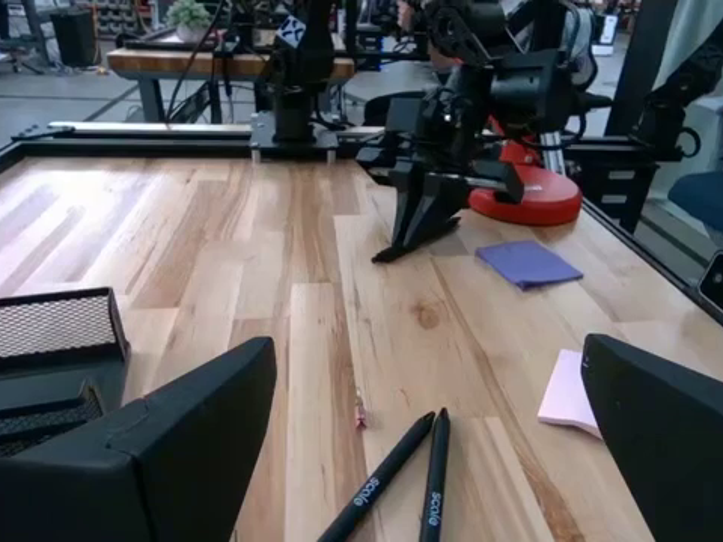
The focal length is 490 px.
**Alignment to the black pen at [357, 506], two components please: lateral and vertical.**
Left: 2.9 cm and down: 14.3 cm

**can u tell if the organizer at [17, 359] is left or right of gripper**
Left

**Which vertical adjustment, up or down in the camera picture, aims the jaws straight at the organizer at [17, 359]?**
Down

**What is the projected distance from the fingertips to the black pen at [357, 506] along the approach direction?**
9.8 cm

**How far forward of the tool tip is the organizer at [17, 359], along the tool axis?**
18.6 cm

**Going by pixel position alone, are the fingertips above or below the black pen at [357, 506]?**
Above

